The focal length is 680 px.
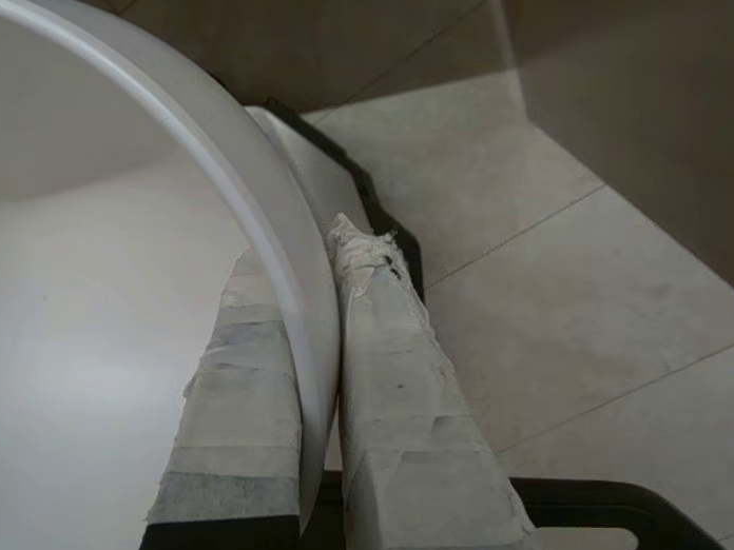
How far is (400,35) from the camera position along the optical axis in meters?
1.05

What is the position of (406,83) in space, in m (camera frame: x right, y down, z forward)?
(0.057, -0.294, 1.070)

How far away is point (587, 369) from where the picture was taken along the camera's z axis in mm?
1231

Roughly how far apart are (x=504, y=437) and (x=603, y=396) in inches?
7.23

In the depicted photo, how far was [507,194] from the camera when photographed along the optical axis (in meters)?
1.12

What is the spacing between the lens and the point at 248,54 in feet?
3.51

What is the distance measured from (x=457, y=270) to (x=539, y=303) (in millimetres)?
147

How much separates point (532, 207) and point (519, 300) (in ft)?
0.53

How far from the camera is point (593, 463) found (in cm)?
130.7

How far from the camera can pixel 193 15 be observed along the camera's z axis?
1060 mm

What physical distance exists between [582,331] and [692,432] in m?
0.28

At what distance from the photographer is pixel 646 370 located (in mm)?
1225

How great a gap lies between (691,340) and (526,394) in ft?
0.90

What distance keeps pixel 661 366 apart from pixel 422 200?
0.49m

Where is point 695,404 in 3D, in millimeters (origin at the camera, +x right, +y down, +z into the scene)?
(551, 221, 1246)

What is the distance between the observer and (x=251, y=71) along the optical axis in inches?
42.45

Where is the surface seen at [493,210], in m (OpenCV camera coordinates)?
(0.195, -0.103, 1.125)

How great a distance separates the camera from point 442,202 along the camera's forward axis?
112.6 centimetres
